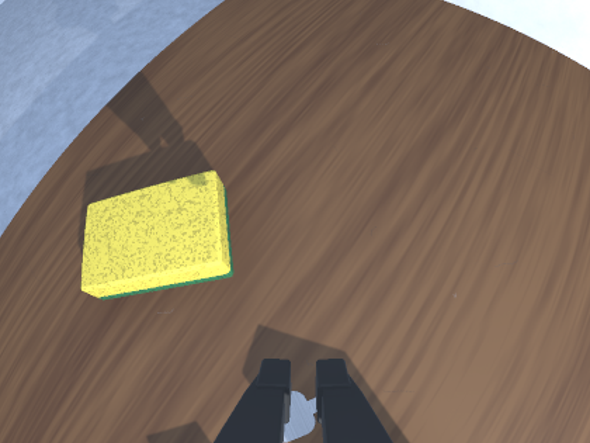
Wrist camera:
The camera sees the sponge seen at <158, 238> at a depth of 20.8 cm.
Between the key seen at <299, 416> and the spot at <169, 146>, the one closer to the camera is the key seen at <299, 416>.
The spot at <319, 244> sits 22.0 cm from the camera.
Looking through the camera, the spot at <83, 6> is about 181.3 cm away.
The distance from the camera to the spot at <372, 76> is 27.5 cm.
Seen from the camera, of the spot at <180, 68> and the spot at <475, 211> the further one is the spot at <180, 68>.
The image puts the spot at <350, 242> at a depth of 21.7 cm.
